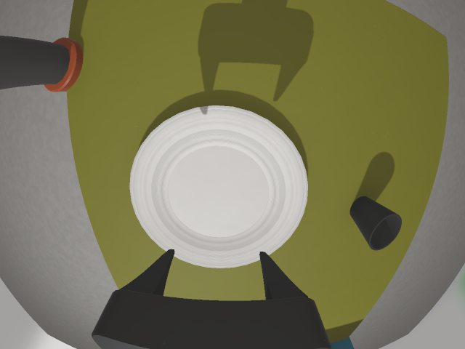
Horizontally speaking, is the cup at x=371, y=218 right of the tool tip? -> yes
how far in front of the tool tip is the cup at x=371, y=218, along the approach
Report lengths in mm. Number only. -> 78
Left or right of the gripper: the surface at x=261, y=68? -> right
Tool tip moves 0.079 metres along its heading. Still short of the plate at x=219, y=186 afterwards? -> yes
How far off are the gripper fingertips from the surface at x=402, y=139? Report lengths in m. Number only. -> 0.361
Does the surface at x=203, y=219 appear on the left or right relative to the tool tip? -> left
